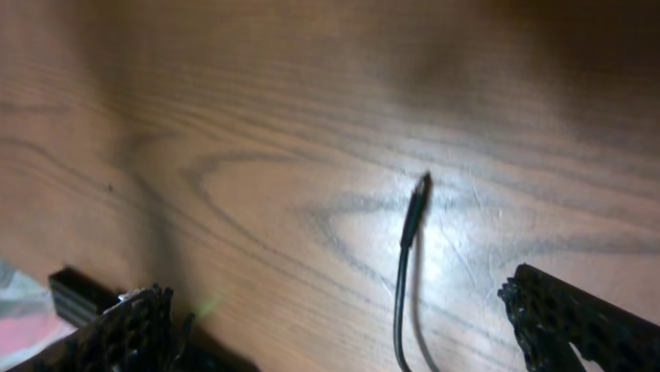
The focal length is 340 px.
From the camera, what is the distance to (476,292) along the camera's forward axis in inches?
7.13

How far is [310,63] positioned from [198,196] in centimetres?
14.1

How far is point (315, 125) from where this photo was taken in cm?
19.9

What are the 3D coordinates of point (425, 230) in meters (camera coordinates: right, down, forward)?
(0.052, 0.024, 0.185)

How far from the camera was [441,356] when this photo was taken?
0.663ft

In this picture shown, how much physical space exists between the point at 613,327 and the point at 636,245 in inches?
4.41

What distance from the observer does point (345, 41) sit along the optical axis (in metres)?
0.177

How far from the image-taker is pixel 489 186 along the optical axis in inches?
6.47

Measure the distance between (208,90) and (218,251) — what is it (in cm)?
12.4

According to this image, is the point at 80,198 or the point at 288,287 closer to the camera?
the point at 288,287

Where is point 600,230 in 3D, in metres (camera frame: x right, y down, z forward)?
(0.119, 0.019, 0.148)

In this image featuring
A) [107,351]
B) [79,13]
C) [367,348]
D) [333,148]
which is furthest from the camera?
[79,13]

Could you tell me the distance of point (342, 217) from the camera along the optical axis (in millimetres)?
208

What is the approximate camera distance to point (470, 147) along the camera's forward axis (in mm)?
164

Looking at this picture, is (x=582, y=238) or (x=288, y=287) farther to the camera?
(x=288, y=287)

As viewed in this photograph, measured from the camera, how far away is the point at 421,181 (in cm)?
17.9

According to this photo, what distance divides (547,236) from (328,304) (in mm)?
138

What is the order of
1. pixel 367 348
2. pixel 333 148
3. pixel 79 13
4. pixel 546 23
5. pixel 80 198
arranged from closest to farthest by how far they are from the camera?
pixel 546 23
pixel 333 148
pixel 367 348
pixel 79 13
pixel 80 198

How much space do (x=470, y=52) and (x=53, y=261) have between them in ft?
1.715

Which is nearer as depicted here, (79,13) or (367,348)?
(367,348)

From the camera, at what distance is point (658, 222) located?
13.9 centimetres

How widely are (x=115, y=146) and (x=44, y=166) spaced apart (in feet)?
0.482

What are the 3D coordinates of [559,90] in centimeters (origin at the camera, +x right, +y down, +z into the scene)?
(9.6, -4.0, 14.2)
